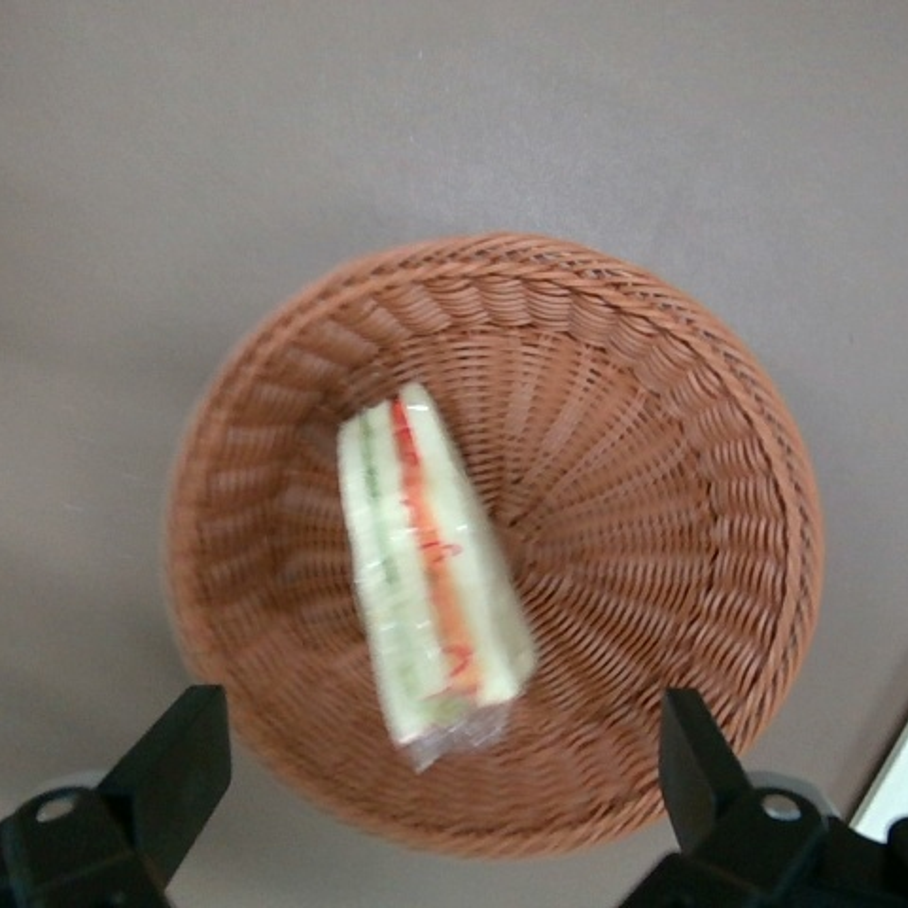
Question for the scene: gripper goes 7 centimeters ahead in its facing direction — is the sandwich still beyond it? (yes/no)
Yes
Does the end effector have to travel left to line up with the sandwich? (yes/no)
Yes
